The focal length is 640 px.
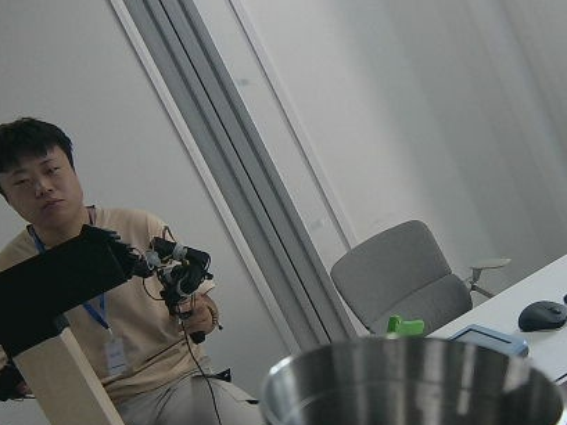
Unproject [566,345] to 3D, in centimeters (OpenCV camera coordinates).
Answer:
(49.0, 23.1, 107.0)

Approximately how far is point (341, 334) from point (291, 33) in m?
2.204

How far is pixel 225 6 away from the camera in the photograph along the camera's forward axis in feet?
8.726

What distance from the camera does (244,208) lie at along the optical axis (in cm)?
66.7

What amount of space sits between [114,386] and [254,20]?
5.317 ft

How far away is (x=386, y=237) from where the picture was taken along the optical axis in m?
2.297

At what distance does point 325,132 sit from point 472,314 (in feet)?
4.656

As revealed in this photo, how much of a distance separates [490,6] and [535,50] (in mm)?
250

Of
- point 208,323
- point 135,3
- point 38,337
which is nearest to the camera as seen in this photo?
point 135,3

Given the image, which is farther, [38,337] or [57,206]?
[57,206]

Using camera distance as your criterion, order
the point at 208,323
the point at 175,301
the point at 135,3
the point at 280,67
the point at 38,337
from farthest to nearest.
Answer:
the point at 280,67 > the point at 208,323 > the point at 175,301 > the point at 38,337 > the point at 135,3

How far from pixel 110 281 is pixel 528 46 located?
194.3 centimetres

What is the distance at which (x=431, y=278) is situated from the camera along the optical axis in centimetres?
232.7

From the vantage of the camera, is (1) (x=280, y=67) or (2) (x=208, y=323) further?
(1) (x=280, y=67)

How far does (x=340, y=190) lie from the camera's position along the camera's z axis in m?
2.719

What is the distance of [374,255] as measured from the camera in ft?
7.444

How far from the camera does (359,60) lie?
2.763 metres

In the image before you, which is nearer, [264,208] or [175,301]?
[264,208]

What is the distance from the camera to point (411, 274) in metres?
2.301

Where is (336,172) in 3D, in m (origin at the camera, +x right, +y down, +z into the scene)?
(0.223, -0.169, 2.717)

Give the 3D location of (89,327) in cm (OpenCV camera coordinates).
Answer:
(-48.8, 29.3, 167.3)

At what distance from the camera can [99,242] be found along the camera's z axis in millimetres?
1248

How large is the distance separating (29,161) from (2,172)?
69 millimetres
